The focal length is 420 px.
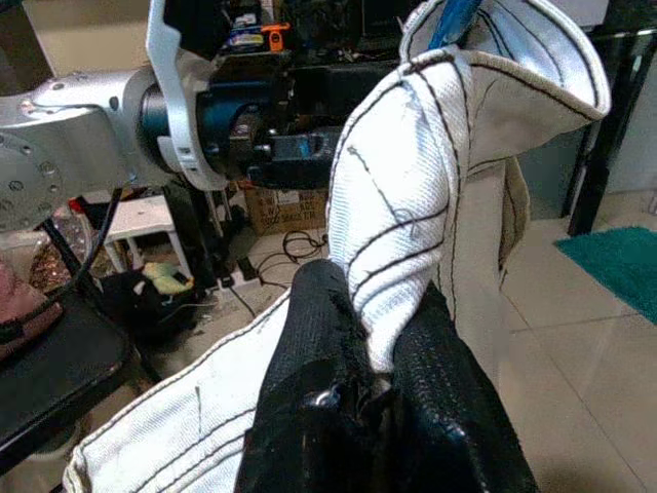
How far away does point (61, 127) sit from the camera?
0.640 feet

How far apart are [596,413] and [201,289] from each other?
3.381 ft

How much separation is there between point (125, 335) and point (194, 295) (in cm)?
32.8

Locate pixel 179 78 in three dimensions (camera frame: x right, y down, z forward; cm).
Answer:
(-6.4, -6.7, 17.2)

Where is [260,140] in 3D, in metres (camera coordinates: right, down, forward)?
(-0.031, -0.043, 0.180)

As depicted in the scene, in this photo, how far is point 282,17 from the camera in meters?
1.084

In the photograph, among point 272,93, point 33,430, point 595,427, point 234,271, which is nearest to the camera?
point 272,93

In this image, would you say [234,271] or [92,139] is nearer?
[92,139]

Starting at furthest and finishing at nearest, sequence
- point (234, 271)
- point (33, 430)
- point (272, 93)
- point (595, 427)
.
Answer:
point (234, 271) > point (595, 427) > point (33, 430) > point (272, 93)

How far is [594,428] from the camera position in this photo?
902 mm

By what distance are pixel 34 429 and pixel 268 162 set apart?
2.396ft

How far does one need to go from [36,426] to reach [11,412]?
0.076 meters

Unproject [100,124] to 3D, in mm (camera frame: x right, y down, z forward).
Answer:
(-114, -57, 202)

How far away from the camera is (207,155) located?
191 mm

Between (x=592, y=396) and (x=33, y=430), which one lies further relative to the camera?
(x=592, y=396)

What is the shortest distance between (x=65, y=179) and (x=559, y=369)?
1.064 meters

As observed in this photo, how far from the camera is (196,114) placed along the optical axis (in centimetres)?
18.7

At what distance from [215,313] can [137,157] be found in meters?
0.995

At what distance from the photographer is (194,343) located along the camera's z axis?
1081 mm

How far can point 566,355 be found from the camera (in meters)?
0.976

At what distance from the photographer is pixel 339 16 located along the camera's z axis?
100.3 cm

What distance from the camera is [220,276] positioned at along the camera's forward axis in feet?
4.027

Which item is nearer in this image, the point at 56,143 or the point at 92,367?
the point at 56,143
